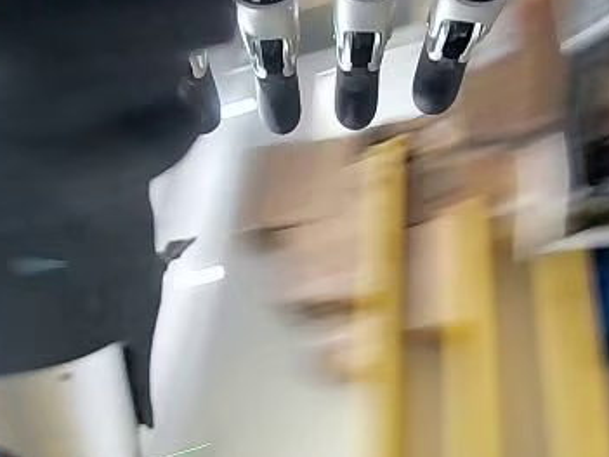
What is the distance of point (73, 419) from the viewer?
9.7 centimetres

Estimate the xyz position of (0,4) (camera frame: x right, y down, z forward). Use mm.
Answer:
(-27, -20, 46)

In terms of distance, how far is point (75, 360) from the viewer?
0.095 metres

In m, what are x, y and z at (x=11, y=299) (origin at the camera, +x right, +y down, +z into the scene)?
(-0.046, 0.011, 0.085)

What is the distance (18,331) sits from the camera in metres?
0.088

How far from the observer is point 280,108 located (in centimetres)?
15.6

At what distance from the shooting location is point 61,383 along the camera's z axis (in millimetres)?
94

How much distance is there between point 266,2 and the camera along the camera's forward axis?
11.4 centimetres

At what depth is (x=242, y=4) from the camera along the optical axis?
11.0 cm

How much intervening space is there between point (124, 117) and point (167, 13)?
1.5 centimetres

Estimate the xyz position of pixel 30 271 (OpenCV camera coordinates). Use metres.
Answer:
(-0.043, 0.007, 0.084)

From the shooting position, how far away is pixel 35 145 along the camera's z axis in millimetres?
63

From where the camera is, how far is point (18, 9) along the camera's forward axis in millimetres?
47
